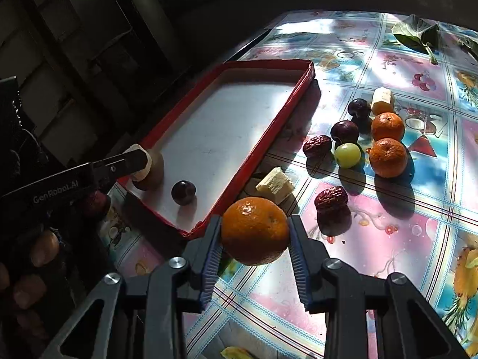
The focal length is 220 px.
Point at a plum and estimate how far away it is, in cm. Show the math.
Pixel: (183, 193)
Opposite edges: (175, 183), (192, 201)
Span in pixels = √((192 - 175)² + (201 - 183)²) = 25 px
Actual span ≈ 2.7 cm
Depth = focal length × actual span / span in pixels = 220 × 2.7 / 25 = 23.8 cm
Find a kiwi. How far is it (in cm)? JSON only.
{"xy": [154, 169], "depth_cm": 26.4}
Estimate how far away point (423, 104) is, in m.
0.213
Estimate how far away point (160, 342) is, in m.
0.041
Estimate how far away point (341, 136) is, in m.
0.210
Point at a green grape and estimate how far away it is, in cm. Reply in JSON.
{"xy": [347, 155], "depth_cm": 19.3}
